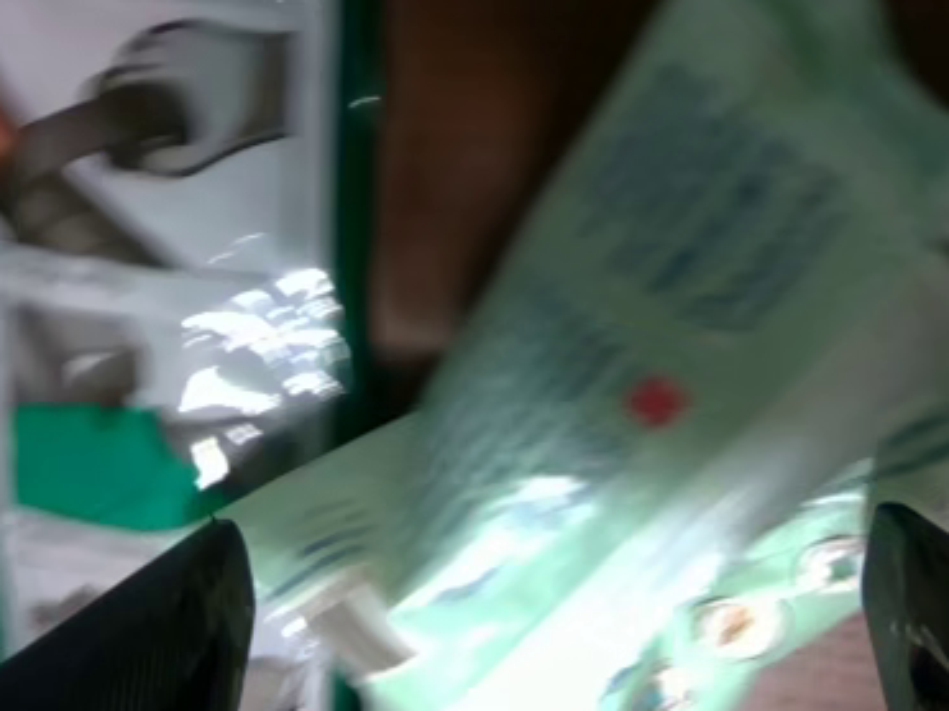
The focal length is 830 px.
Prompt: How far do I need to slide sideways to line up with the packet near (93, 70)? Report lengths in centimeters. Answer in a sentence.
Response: Measured sideways from the fingers, the position of the packet near (93, 70) is 6.1 cm left.

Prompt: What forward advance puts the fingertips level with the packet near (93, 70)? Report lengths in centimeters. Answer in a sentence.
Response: The axial distance from the jaws to the packet near (93, 70) is 4.1 cm.

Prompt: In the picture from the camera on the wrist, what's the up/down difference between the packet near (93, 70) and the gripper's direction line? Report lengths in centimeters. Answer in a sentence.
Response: From the hand camera's perspective, the packet near (93, 70) is offset from the gripper centerline by 5.1 cm up.

